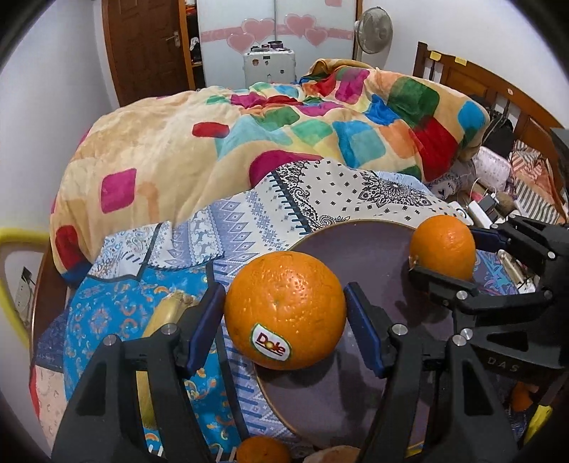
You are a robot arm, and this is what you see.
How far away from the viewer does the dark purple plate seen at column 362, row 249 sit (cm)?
I'd estimate 18.6 cm.
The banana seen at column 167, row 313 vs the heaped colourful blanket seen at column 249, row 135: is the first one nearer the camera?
yes
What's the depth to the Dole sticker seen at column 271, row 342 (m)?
Estimated at 0.087 m.
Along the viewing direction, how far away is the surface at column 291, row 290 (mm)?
96 mm from the camera.
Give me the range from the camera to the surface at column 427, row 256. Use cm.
Maybe 12.7 cm.
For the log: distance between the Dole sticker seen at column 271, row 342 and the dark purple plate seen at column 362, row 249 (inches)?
Somewhere around 5.0 in.
